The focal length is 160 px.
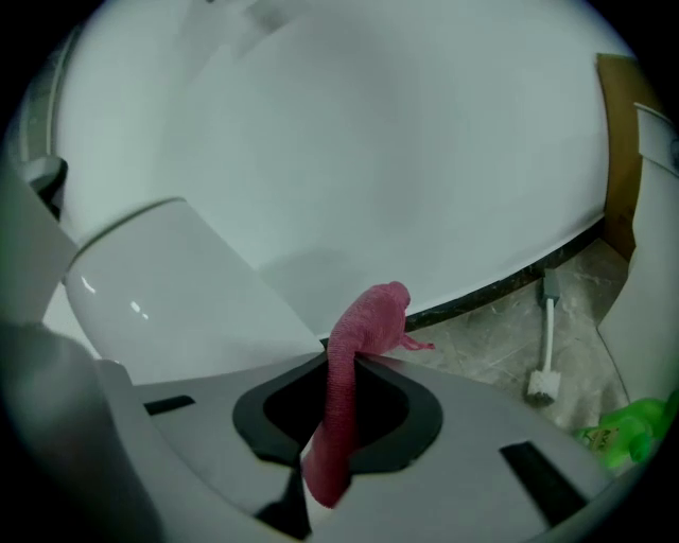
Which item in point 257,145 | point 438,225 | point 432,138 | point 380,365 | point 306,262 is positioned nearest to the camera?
point 380,365

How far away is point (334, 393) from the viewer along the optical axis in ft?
0.276

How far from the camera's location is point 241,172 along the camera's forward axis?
0.815 ft

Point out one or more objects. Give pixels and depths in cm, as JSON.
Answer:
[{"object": "cloth", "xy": [355, 349], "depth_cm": 9.8}]

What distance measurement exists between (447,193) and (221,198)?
1.483 ft

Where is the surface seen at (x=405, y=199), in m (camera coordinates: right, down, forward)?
(0.114, -0.129, 0.258)

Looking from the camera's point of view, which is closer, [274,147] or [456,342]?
[274,147]

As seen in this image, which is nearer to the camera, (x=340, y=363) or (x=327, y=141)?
(x=340, y=363)

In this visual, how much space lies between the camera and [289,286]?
40.7cm

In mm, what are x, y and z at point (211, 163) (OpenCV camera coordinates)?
(-263, -222, 235)

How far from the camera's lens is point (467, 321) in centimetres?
40.0

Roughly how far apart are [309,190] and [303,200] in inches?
0.89

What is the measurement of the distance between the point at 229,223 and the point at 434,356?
25.45 inches

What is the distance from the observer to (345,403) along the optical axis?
82 mm

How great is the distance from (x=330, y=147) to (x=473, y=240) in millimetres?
334

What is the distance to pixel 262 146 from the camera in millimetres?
221

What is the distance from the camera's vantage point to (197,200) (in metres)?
0.285

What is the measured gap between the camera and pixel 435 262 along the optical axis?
0.327 metres
